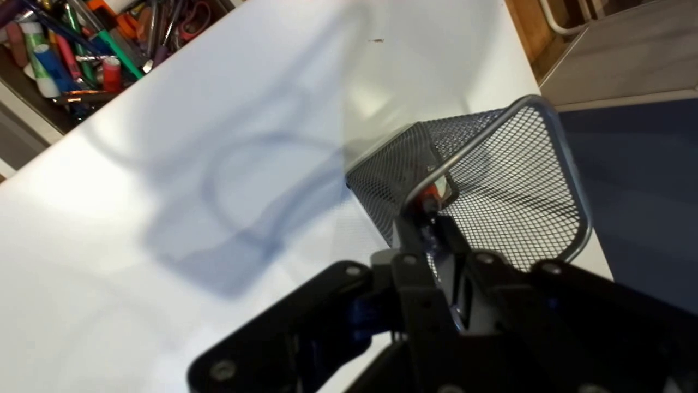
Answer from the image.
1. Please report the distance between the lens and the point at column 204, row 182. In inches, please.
9.6 inches.
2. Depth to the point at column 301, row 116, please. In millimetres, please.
259 millimetres.
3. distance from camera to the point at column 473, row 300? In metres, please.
0.122 metres.
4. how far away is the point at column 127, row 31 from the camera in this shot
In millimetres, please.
482 millimetres.
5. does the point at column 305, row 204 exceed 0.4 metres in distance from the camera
Nope.
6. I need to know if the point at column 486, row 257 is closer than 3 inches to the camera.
Nope.
